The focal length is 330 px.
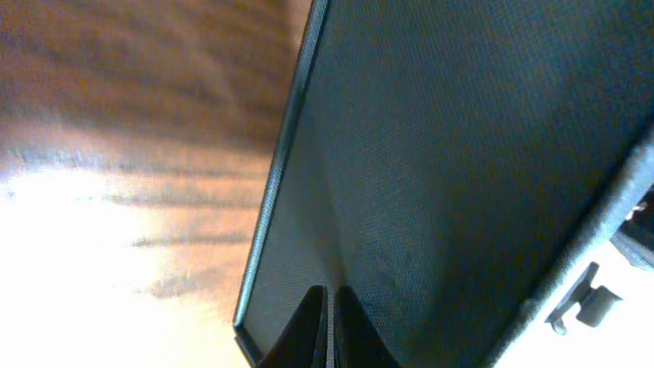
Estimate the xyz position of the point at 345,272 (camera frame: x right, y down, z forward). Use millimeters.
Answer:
(4, 24, 92)

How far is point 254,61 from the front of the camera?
0.09 meters

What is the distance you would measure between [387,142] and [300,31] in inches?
1.78

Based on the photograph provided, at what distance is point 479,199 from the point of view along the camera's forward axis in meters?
0.06

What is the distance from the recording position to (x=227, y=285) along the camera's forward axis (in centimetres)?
13.0

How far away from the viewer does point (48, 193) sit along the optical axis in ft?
0.25

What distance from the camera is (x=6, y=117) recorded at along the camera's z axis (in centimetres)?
6.4

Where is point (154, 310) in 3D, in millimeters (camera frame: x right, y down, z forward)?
(-60, 43, 113)

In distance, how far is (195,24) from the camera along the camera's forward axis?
0.08 meters

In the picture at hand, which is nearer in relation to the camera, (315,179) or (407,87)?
(407,87)

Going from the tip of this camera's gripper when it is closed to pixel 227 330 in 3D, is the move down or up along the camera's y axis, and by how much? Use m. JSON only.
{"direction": "down", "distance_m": 0.030}

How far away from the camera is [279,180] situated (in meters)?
0.11

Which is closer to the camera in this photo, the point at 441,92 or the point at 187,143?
the point at 441,92

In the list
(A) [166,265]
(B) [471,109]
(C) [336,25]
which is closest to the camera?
(B) [471,109]

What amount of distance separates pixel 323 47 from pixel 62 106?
0.200 feet

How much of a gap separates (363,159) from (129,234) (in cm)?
6.9

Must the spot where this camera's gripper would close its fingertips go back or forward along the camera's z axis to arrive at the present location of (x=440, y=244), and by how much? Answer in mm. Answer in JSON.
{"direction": "back", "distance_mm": 26}

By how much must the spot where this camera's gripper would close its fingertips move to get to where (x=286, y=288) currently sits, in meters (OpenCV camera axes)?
(-0.014, 0.002, 0.018)

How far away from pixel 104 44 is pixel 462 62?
0.07 m

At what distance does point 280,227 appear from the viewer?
4.37 inches

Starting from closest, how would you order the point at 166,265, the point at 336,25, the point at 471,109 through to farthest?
the point at 471,109 < the point at 336,25 < the point at 166,265

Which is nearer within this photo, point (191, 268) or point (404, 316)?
point (404, 316)

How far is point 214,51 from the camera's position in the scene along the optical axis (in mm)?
83

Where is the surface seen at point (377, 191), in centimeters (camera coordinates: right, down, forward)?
(1.2, 0.2, 8.1)

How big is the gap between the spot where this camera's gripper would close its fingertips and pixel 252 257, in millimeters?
37

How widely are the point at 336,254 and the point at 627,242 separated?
0.22 meters

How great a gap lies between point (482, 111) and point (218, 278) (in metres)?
0.11
